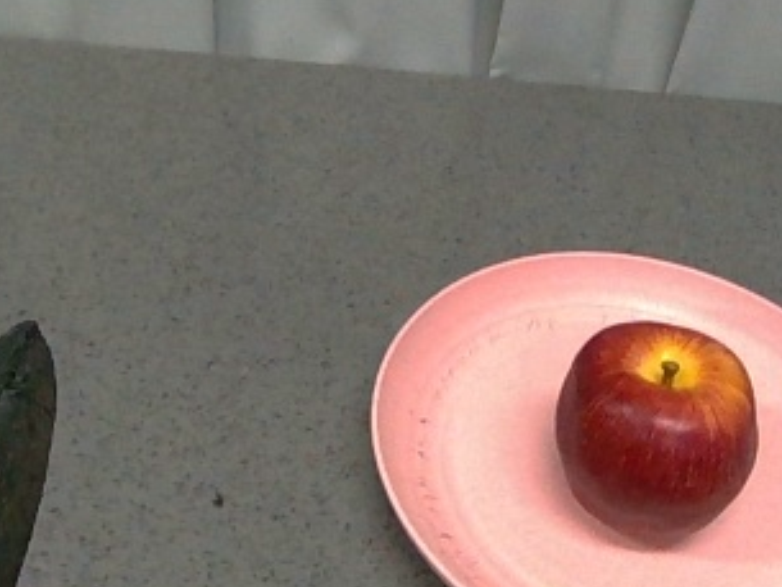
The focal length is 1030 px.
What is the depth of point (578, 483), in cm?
39.7
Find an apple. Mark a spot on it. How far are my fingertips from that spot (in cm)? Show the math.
Where the fingertips would meet: at (479, 355), depth ≈ 10.2 cm
Apple: at (652, 416), depth ≈ 37.7 cm
Ahead = object depth - fingertip depth = 37.7 - 10.2 = 27.5 cm
Right of the fingertips ≈ 9.2 cm
Down from the fingertips ≈ 7.3 cm
Straight-line distance = √(ahead² + right² + down²) = √(27.5² + 9.2² + 7.3²) = 29.9 cm
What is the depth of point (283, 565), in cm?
39.8
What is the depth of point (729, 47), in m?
0.71
